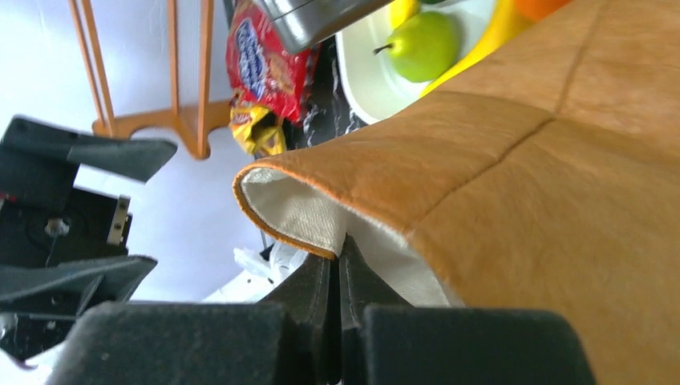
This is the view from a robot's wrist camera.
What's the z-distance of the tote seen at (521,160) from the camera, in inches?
5 inches
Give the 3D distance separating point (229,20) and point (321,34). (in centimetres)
60 centimetres
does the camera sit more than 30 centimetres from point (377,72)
Yes
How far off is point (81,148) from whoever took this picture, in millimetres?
268 millimetres
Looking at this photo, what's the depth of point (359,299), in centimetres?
8 centimetres
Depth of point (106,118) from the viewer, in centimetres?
64 centimetres
